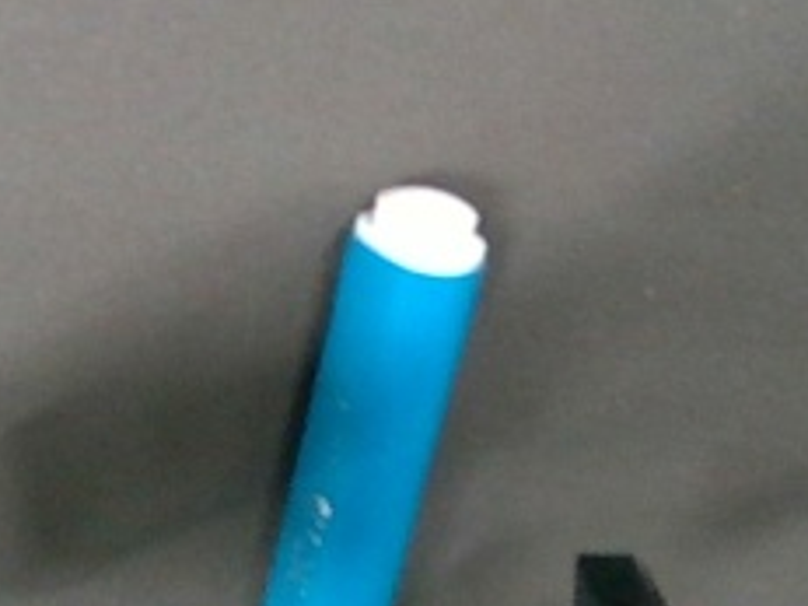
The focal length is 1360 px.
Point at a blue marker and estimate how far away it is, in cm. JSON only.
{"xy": [414, 253], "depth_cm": 14.7}
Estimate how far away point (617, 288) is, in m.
0.16
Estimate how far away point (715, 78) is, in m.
0.15
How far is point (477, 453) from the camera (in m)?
0.17
